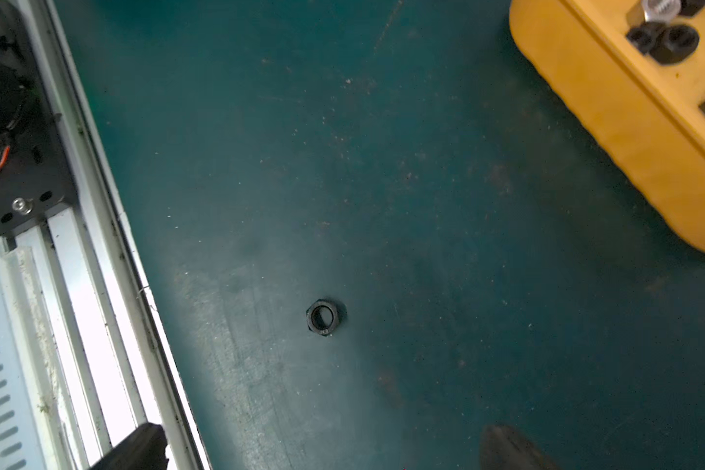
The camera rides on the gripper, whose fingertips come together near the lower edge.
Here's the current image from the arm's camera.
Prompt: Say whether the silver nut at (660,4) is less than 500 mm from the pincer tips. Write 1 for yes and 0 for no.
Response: 1

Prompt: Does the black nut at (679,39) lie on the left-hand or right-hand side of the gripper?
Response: Right, that's it.

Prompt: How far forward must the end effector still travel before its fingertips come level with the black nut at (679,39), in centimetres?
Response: About 20.2 cm along the axis.

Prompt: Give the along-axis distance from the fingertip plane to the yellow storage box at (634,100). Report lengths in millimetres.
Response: Roughly 146 mm.

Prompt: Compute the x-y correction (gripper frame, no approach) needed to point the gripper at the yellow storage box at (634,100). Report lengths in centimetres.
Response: The in-plane displacement from the gripper axis to the yellow storage box at (634,100) amounts to 18.1 cm right and 7.9 cm up.

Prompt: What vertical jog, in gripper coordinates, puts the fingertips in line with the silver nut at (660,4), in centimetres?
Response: The TCP, moving up or down in the gripper's own frame to center on the silver nut at (660,4), needs to go 13.3 cm up.

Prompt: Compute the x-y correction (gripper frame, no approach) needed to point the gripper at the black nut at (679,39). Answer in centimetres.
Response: The alignment correction needed for the black nut at (679,39) in the gripper's frame is 24.6 cm right and 11.3 cm up.

